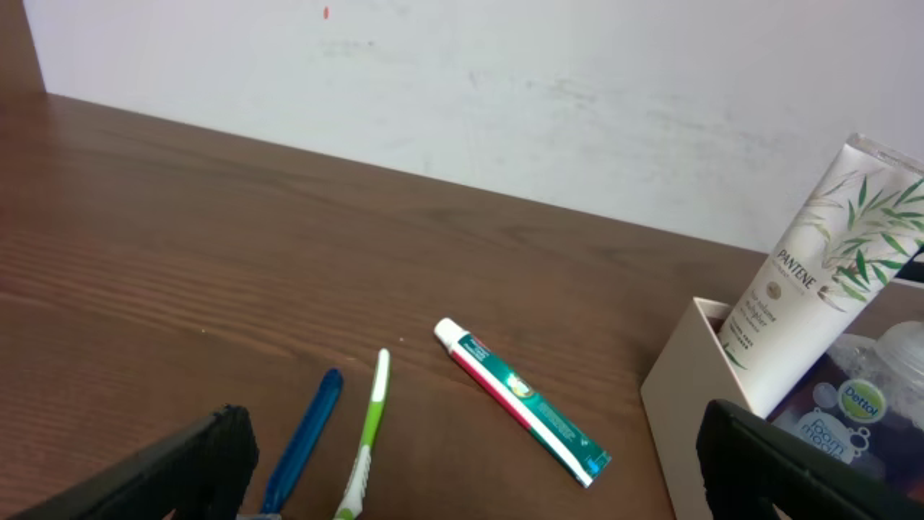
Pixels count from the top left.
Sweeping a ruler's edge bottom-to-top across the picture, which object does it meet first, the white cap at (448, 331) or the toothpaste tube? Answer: The toothpaste tube.
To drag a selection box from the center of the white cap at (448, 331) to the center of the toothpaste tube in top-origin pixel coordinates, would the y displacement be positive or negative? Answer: Positive.
